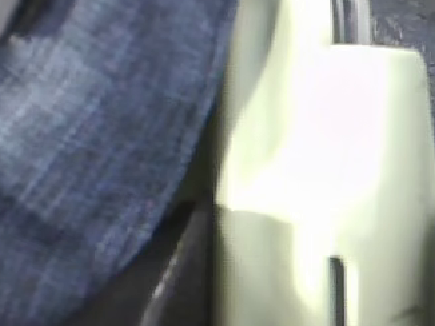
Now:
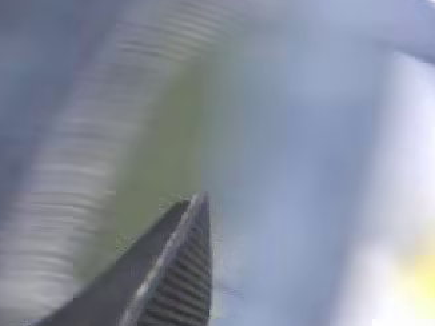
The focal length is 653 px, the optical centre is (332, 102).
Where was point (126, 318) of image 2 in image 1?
on the gripper
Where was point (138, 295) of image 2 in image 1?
on the gripper
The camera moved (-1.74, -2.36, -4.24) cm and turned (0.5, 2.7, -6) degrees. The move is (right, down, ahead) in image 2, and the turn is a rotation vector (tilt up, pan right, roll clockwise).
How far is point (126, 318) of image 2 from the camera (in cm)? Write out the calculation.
In image 1: it moves with the camera, so can't triangulate
Depth ≈ 7.9 cm
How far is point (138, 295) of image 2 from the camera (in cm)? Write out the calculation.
In image 1: it moves with the camera, so can't triangulate
Depth ≈ 8.4 cm
